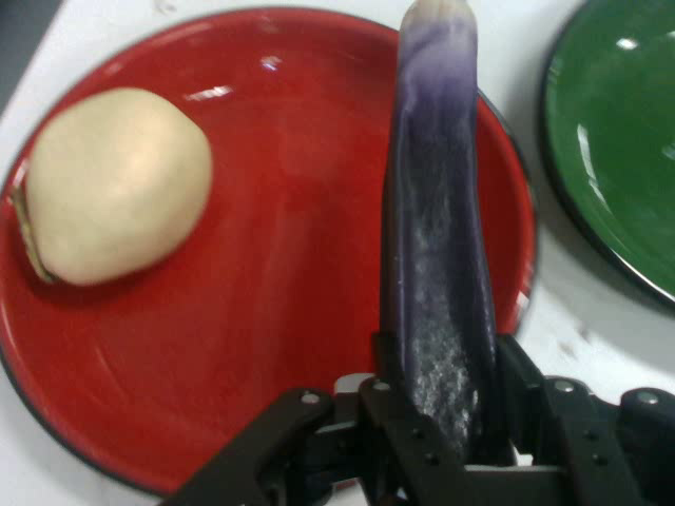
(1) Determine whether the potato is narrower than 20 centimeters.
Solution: Yep
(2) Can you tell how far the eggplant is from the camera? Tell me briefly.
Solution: Maybe 19 centimeters.
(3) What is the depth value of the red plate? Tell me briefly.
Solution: I'd estimate 30 centimeters.
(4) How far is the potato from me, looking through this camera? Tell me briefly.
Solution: I'd say 26 centimeters.
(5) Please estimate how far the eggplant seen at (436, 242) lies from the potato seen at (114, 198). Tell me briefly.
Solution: Approximately 14 centimeters.
